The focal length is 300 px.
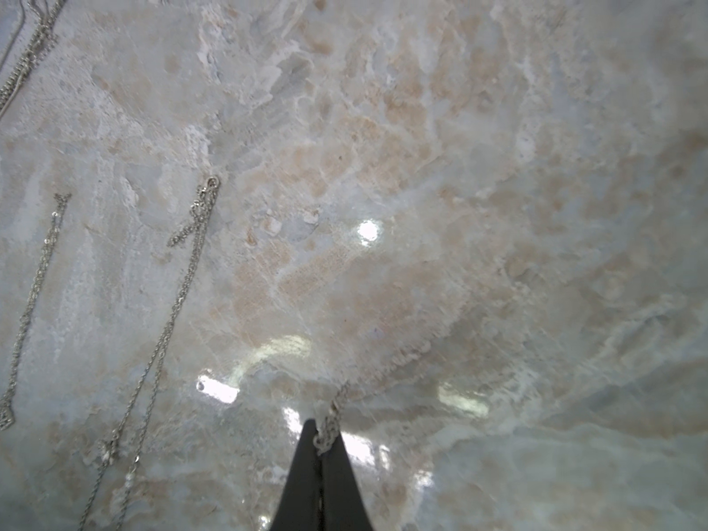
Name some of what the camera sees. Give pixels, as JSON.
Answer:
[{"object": "chain", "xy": [332, 414]}]

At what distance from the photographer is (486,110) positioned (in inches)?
4.84

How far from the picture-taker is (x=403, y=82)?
125mm

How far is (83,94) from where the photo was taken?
134 millimetres

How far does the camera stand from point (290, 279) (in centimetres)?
12.7

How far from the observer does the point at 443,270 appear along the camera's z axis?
0.12 meters

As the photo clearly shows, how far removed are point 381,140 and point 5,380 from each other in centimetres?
22.0

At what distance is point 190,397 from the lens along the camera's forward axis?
130mm

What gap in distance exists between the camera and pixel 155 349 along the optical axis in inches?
5.17

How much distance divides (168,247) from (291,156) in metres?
0.07

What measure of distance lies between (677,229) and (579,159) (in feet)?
0.13

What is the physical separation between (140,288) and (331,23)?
141 mm

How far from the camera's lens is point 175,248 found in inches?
5.16

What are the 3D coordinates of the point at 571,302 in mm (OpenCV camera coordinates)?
(81, 13, 121)

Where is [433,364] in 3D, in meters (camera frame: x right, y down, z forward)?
(0.031, 0.037, 0.124)
